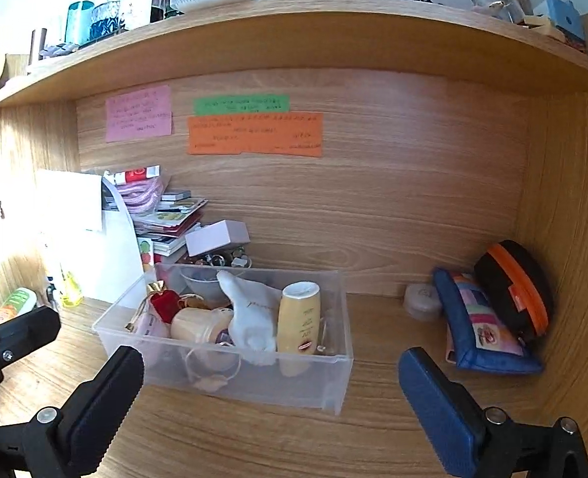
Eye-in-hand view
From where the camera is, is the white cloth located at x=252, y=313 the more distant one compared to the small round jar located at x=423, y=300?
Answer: no
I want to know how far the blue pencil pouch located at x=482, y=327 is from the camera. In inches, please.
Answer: From where the picture was taken, the blue pencil pouch located at x=482, y=327 is about 11.5 inches away.
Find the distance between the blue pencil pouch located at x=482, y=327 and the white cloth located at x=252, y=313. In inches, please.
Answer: Going straight from the blue pencil pouch located at x=482, y=327 to the white cloth located at x=252, y=313 covers 10.2 inches.
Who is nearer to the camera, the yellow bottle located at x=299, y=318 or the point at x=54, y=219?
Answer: When the yellow bottle located at x=299, y=318 and the point at x=54, y=219 are compared by distance to the camera, the closer is the yellow bottle located at x=299, y=318.
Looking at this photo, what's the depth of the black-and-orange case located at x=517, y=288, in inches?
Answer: The z-distance from the camera to the black-and-orange case located at x=517, y=288 is 11.2 inches.
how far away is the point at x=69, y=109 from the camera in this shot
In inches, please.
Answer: Relative to the camera, the point at x=69, y=109 sits at a depth of 17.2 inches.
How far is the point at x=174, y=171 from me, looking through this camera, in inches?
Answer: The point at x=174, y=171 is at a depth of 18.6 inches.
